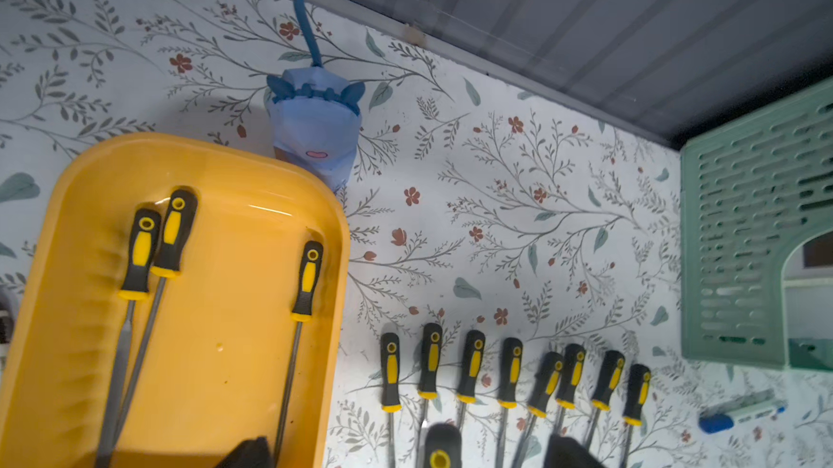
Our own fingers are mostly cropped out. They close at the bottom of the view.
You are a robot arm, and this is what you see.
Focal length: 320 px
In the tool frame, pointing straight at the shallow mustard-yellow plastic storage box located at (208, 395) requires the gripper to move down.
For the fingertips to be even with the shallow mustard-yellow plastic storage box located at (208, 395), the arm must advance 11.4 cm.
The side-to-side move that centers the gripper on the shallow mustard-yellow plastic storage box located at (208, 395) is 14.6 cm left.
